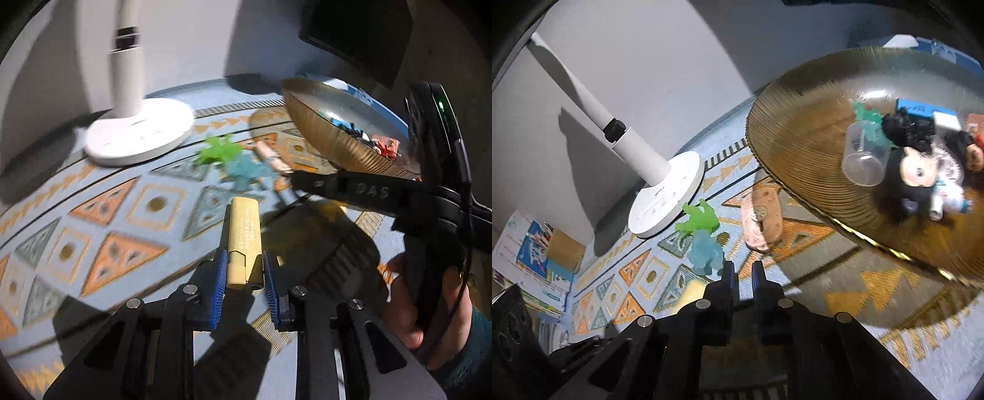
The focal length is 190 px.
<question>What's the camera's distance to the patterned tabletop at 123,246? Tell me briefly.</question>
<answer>Looks like 12.5 centimetres.</answer>
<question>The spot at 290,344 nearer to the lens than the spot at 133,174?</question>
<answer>yes</answer>
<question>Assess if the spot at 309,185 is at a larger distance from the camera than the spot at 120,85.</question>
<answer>no</answer>
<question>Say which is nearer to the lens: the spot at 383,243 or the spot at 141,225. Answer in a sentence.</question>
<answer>The spot at 141,225 is the nearer one.</answer>
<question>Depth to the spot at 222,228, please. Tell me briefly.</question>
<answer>15.4 centimetres or so.</answer>
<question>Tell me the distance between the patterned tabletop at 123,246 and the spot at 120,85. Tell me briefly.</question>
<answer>Best guess: 20.0 centimetres.</answer>
